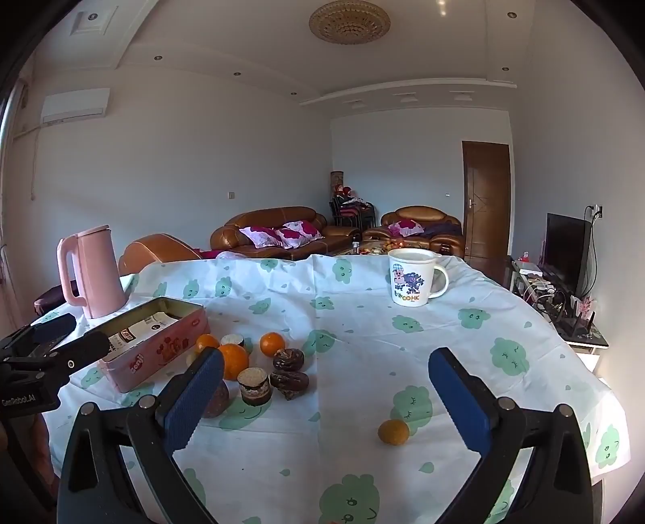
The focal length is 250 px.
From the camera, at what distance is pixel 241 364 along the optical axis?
0.865 feet

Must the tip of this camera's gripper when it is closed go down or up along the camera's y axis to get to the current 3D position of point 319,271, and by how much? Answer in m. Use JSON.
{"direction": "up", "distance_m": 0.052}

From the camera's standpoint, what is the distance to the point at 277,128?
337.2 cm

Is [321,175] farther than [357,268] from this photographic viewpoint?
Yes

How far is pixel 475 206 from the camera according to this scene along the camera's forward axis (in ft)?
11.689

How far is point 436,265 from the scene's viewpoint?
1.392 ft

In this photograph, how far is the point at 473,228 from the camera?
367.0 centimetres

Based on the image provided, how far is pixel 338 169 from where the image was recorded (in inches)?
185.30

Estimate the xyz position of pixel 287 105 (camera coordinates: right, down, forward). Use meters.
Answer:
(-0.648, -2.896, 3.404)

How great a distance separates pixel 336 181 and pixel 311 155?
2.661ft

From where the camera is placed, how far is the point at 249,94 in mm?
2757

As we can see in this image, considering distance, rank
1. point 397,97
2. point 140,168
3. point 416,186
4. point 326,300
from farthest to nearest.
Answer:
point 416,186
point 397,97
point 140,168
point 326,300

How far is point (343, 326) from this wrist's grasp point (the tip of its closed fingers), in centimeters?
26.4

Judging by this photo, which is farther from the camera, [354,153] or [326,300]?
[354,153]

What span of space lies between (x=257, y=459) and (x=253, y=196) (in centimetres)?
345.6

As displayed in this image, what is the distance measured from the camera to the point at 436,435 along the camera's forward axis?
0.586 ft

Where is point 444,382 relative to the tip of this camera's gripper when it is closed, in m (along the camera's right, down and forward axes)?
(0.047, 0.006, -0.043)

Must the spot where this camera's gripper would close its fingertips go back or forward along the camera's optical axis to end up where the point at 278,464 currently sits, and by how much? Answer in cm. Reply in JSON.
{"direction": "forward", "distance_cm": 3.1}

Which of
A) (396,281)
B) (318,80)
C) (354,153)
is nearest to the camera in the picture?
(396,281)

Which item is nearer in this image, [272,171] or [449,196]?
[272,171]

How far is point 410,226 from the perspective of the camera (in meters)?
3.466

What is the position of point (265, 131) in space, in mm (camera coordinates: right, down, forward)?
(-908, -2210, 3185)

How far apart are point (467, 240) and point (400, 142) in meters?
2.138

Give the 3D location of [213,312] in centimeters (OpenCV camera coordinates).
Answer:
(-22.1, 6.9, 45.1)

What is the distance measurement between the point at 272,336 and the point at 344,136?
5.060m

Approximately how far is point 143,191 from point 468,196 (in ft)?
15.319

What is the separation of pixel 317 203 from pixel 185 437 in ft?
14.998
